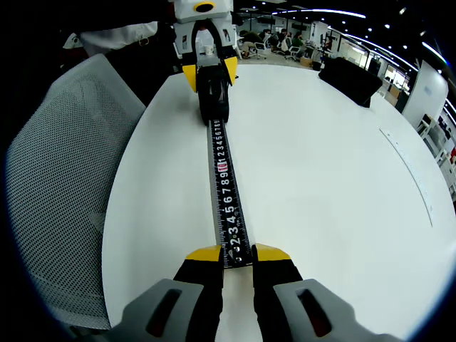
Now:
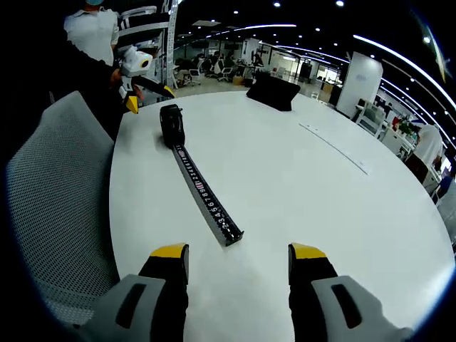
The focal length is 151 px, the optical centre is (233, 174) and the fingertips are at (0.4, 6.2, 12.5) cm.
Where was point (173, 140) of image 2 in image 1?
[211, 114]
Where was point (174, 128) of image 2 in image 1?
[212, 96]
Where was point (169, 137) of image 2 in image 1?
[207, 110]
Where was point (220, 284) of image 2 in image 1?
out of view
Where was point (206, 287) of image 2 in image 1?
out of view
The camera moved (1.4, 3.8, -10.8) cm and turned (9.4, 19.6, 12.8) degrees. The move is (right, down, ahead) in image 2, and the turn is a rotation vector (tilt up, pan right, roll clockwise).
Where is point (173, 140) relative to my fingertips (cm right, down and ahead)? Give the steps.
Same point in image 1: (211, 114)
Lens distortion: too large to triangulate
Estimated depth: about 30.1 cm
Right of the camera: about -12.9 cm
Down from the camera: about -7.3 cm
Offset = (right, down, depth) - fingertips = (-12.9, -7.3, 30.1) - (0.4, 6.2, 12.5) = (-13.3, -13.5, 17.6) cm
Would the fingertips close on that exact spot? no
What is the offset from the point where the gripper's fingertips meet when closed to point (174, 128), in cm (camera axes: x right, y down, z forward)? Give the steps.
Same point in image 1: (212, 96)
Lens distortion: too large to triangulate
Estimated depth: about 28.9 cm
Right of the camera: about -12.4 cm
Down from the camera: about -9.7 cm
Offset = (right, down, depth) - fingertips = (-12.4, -9.7, 28.9) - (0.4, 6.2, 12.5) = (-12.8, -15.9, 16.4) cm
Would the fingertips close on that exact spot? no
